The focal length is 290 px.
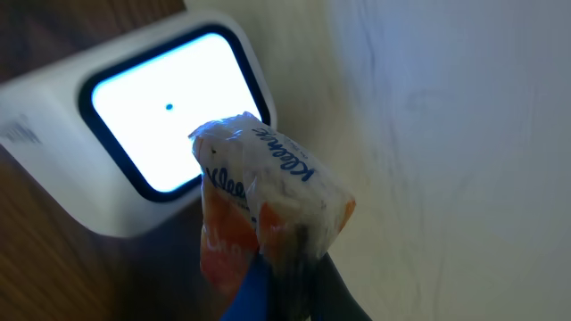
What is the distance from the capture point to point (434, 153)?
0.19m

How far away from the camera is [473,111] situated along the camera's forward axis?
0.531 feet

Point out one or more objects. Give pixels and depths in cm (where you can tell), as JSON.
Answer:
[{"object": "scanner", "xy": [169, 116], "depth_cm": 14.8}, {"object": "tissue pack", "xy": [267, 201]}]

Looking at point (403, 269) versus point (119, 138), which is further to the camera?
point (403, 269)

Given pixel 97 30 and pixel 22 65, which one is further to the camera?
pixel 97 30

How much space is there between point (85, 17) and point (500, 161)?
0.27m

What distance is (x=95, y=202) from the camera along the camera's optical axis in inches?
5.82

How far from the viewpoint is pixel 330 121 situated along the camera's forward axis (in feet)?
0.72

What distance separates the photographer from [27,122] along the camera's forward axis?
0.12 m

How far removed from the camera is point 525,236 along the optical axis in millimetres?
182

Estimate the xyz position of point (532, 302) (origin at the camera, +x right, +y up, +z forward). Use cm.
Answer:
(17.8, -10.3, 20.5)

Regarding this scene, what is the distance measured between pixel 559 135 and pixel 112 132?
0.721 feet

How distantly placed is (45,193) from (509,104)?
10.30 inches

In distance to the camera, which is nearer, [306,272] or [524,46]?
[306,272]

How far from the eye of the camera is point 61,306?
17.4cm

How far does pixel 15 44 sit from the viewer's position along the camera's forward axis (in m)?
0.15

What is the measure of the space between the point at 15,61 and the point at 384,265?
1.015 feet

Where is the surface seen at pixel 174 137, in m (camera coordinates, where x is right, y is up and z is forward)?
(-0.057, 0.011, 0.152)
